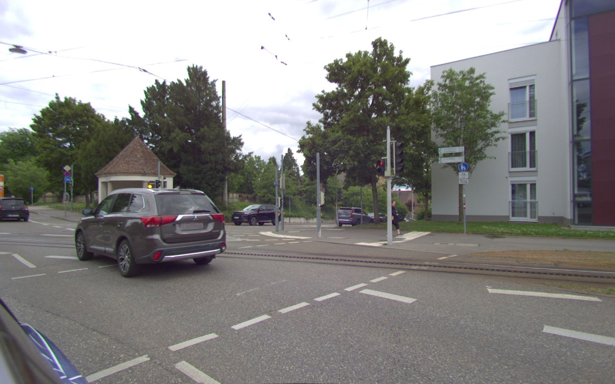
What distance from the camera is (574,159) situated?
14.9 metres

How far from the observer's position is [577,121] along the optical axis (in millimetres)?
14903

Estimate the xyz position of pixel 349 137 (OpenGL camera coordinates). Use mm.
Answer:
(2326, 2576, -15932)

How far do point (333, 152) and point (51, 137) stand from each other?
3528cm

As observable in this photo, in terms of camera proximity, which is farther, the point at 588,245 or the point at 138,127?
the point at 138,127

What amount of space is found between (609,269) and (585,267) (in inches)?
14.0

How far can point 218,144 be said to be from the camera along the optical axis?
26.5 m

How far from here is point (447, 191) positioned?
1965 cm

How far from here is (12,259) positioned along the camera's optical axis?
25.9ft

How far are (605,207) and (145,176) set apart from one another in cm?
2625

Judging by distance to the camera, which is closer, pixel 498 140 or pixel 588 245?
pixel 588 245

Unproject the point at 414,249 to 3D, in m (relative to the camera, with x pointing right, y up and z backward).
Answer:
(3.51, -1.77, -9.99)

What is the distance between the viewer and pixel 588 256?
8.74 metres

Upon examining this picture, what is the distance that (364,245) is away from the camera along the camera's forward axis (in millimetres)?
10697

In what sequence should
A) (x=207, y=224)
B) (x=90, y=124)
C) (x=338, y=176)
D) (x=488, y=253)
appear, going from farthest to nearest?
(x=90, y=124), (x=338, y=176), (x=488, y=253), (x=207, y=224)

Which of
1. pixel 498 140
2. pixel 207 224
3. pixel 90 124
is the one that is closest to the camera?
pixel 207 224

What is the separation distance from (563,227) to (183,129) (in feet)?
89.3

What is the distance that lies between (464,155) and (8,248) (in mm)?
18944

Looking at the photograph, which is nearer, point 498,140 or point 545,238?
point 545,238

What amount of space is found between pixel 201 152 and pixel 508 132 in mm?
20424

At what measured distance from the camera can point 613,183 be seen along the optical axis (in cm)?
1374

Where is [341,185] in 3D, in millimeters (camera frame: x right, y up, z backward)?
(5163, 686, -42498)

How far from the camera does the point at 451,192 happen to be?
19518mm
